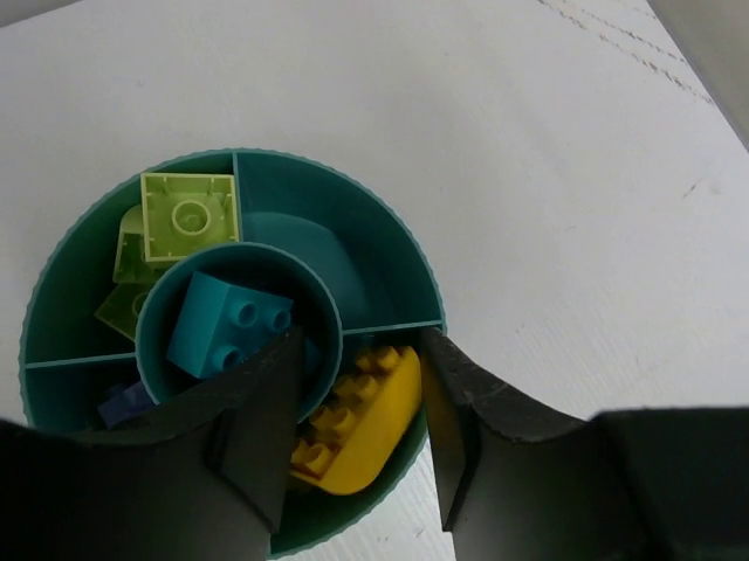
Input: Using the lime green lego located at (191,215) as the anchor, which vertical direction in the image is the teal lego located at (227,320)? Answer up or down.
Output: Down
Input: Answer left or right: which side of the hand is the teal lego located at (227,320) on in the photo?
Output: Left
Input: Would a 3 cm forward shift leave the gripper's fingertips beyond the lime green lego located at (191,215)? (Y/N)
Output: N
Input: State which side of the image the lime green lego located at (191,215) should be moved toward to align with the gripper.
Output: Right
